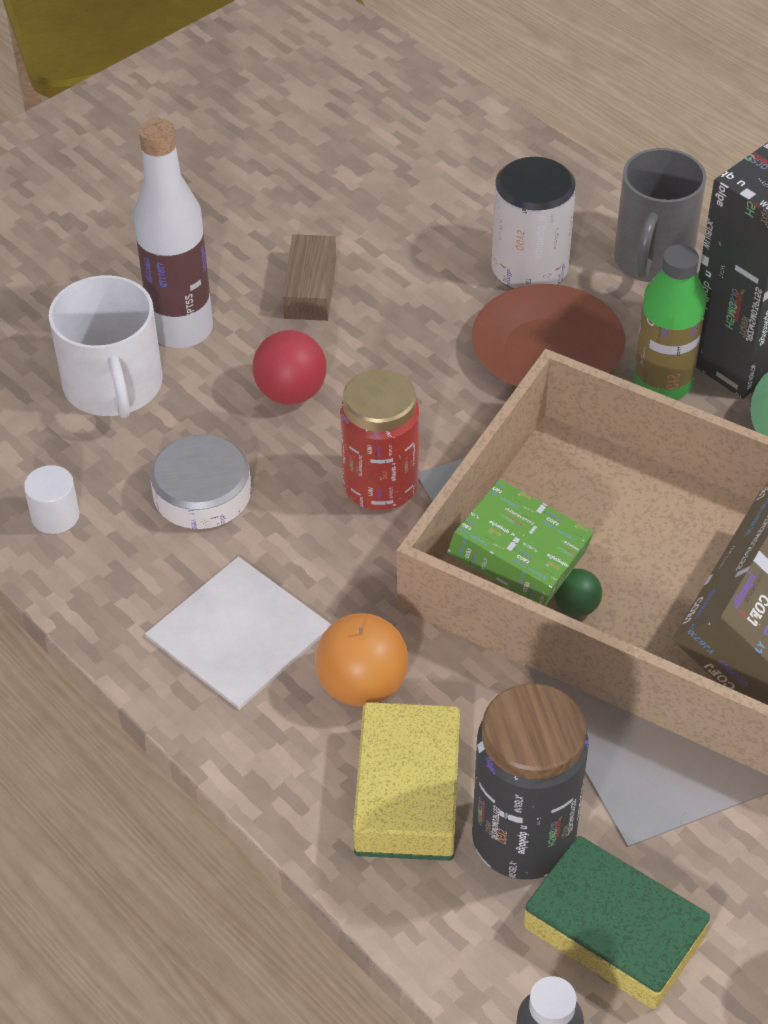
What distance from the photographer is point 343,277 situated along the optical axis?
1.831 m

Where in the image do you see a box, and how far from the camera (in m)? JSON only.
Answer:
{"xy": [520, 542], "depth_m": 1.521}

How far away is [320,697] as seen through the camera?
1518 mm

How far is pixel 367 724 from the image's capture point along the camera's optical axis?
4.777ft

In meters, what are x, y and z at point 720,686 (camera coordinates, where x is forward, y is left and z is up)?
(1.431, -0.252, -0.131)

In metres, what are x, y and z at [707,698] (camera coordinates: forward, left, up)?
(1.438, -0.244, -0.141)

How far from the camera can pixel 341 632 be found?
4.850 ft

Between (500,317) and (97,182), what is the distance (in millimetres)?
450

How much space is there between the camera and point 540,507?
1.554m

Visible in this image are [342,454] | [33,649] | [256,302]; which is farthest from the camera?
[33,649]

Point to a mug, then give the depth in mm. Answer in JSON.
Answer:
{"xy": [657, 217], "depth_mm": 1757}

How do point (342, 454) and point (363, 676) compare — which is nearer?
point (363, 676)

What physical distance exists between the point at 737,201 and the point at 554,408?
245mm

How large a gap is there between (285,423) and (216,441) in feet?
0.278

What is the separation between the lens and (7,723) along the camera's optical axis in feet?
7.542

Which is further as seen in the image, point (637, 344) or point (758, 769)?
point (637, 344)

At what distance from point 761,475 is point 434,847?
449 mm

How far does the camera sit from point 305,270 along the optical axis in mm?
1796

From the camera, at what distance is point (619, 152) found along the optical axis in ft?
9.761
